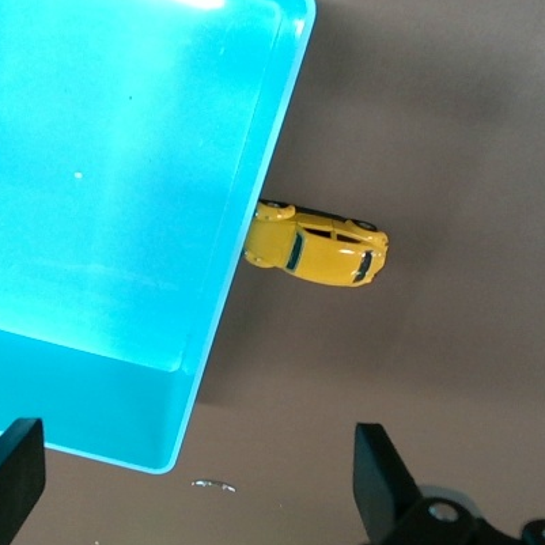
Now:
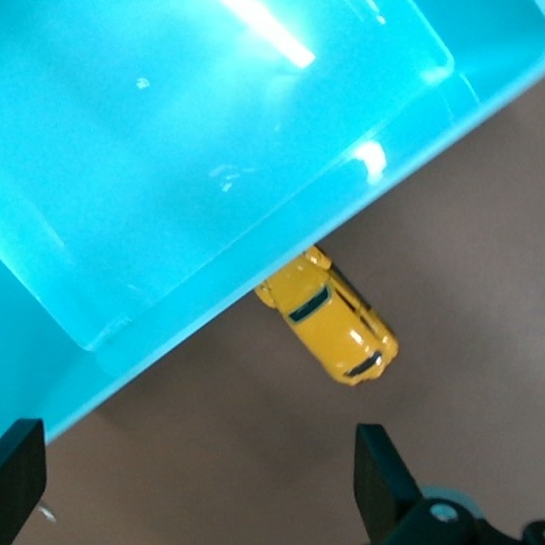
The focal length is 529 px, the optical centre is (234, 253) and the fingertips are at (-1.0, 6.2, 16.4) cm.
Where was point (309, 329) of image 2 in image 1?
[306, 268]
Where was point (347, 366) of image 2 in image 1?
[354, 272]
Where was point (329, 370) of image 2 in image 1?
[343, 284]
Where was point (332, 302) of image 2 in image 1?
[308, 240]
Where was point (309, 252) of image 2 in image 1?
[269, 214]
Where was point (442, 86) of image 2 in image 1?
[280, 28]
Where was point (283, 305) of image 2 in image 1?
[277, 262]
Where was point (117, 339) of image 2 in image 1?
[187, 351]
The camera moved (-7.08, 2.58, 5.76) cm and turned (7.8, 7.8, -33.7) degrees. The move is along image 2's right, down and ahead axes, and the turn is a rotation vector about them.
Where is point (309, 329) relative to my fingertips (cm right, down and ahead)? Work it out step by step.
Same point in image 1: (306, 268)
Lens distortion: small
Corrected for the turn = (306, 268) rotated by (-7.8, -7.8, 33.7) degrees = (197, 354)
Parallax in x = 197 - 309 = -112 px
Pixels from centre = 197 - 234 = -37 px
Depth = (focal length * move right - pixels from centre * move ahead) / parallax = (529 * (-7.08) - (-37) * 5.76) / (-112) = (-3745.32 - (-213.12)) / (-112) = -3532.2 / (-112) = 31.5 cm
Right of the camera = (x - centre x) * depth / focal length = (309 - 234) * 31.5 / 529 = 4.5 cm
Down from the camera = (y - centre y) * depth / focal length = (329 - 253) * 31.5 / 529 = 4.5 cm
Offset = (right, down, depth) - fingertips = (4.5, 4.5, 31.5) - (-1.0, 6.2, 16.4) = (5.5, -1.7, 15.1) cm
Between the fingers? no
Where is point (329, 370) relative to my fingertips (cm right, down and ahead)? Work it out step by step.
Same point in image 1: (343, 284)
Lens distortion: small
Corrected for the turn = (343, 284) rotated by (-7.8, -7.8, 33.7) degrees = (219, 388)
Parallax in x = 219 - 329 = -110 px
Pixels from centre = 219 - 234 = -15 px
Depth = (focal length * move right - pixels from centre * move ahead) / parallax = (529 * (-7.08) - (-15) * 5.76) / (-110) = (-3745.32 - (-86.4)) / (-110) = -3658.92 / (-110) = 33.3 cm
Right of the camera = (x - centre x) * depth / focal length = (329 - 234) * 33.3 / 529 = 6.0 cm
Down from the camera = (y - centre y) * depth / focal length = (370 - 253) * 33.3 / 529 = 7.4 cm
Offset = (right, down, depth) - fingertips = (6.0, 7.4, 33.3) - (-1.0, 6.2, 16.4) = (7.0, 1.2, 16.9) cm
Between the fingers? no
